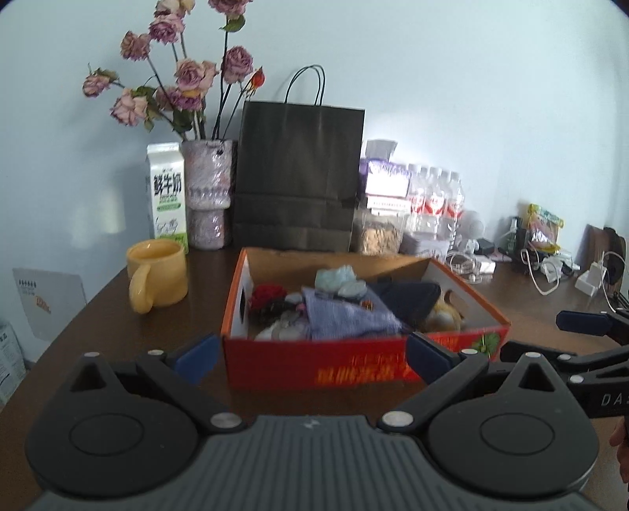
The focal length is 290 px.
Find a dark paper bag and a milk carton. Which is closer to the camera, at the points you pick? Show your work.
Dark paper bag: at (298, 153), depth ≈ 58.0 cm
Milk carton: at (164, 181), depth ≈ 51.1 cm
Compare the depths: 51.1 < 58.0
Closer: milk carton
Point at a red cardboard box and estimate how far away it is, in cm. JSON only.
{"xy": [256, 364], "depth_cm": 26.0}
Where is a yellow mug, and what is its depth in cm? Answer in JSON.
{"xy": [156, 263], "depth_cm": 37.2}
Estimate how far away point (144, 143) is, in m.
0.625
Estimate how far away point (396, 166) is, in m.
0.574
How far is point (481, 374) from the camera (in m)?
0.079
